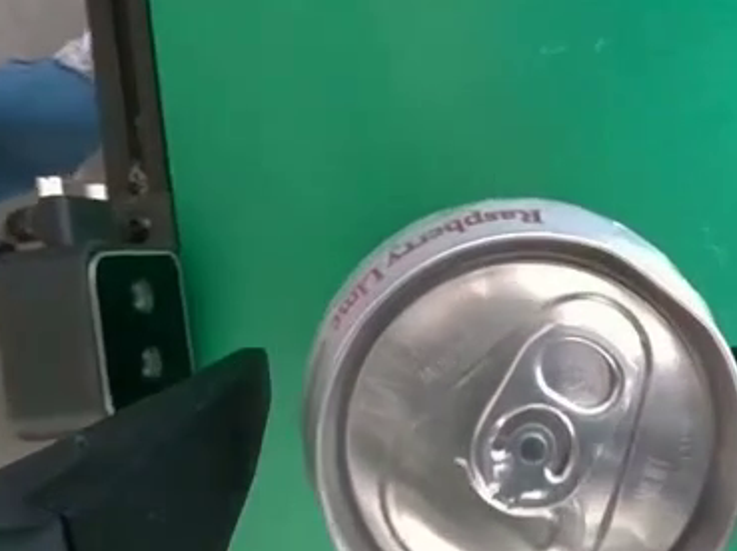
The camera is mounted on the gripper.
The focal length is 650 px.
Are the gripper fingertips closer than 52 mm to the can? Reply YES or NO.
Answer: YES
